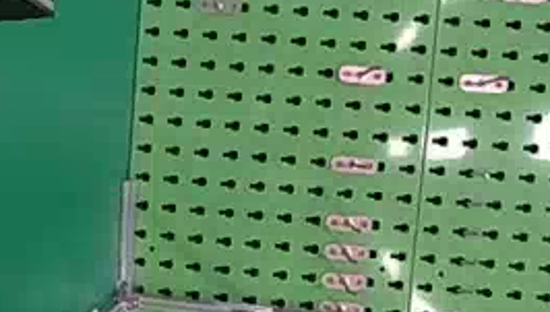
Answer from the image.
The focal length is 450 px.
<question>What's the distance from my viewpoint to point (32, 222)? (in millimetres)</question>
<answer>Depth: 501 millimetres.</answer>
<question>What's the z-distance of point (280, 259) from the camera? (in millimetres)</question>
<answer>Maybe 759 millimetres.</answer>
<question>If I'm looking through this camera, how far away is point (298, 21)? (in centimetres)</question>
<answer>75.6 centimetres or so.</answer>
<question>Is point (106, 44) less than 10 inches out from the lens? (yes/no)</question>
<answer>No.</answer>
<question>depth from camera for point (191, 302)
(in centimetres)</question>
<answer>Approximately 75.0 centimetres.</answer>
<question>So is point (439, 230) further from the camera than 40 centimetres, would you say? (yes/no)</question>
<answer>Yes.</answer>
